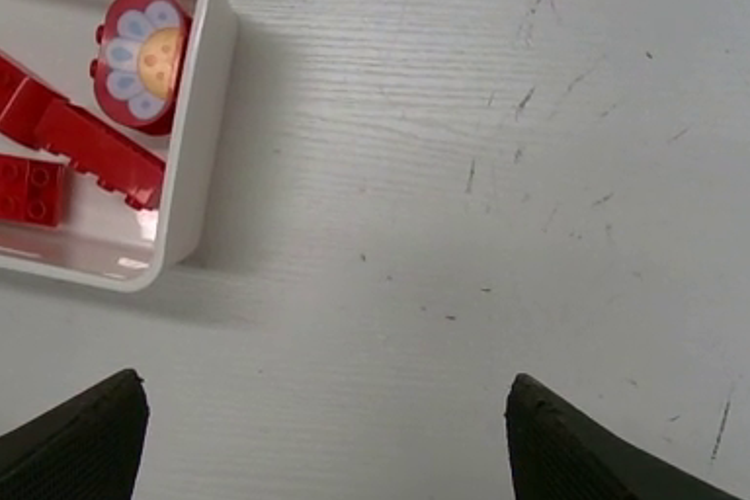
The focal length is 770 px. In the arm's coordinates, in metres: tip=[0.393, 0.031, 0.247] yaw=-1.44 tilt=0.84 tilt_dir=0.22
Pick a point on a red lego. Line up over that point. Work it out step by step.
Red lego: at (0, 186)
Going straight down, the gripper lands at: (390, 312)
Gap right in the picture ≈ -0.191 m
Gap up in the picture ≈ 0.060 m
Picture right, in the arm's axes = (cos(yaw), sin(yaw)) = (cos(-1.44), sin(-1.44)) = (0.130, -0.991)
Picture up, in the arm's axes = (-sin(yaw), cos(yaw)) = (0.991, 0.130)
Move = gap right · picture right + gap up · picture up = -0.191 · (0.130, -0.991) + 0.060 · (0.991, 0.130) = (0.035, 0.197) m
Target = tip + move = (0.393, 0.031) + (0.035, 0.197) = (0.428, 0.228) m
Distance to move = √(0.035² + 0.197²) = 0.200 m
Lined up to begin with (within 0.02 m)? 0.200 ≥ 0.02, so no
